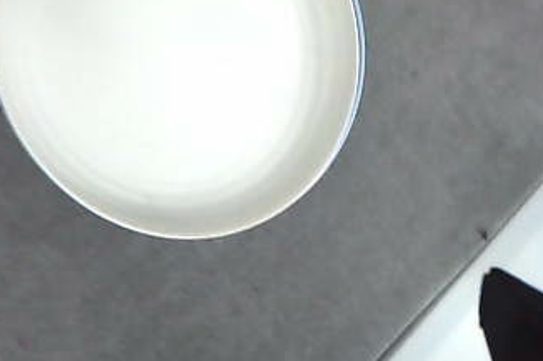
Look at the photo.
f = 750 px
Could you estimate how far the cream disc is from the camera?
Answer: 40.5 centimetres
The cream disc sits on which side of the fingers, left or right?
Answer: Left
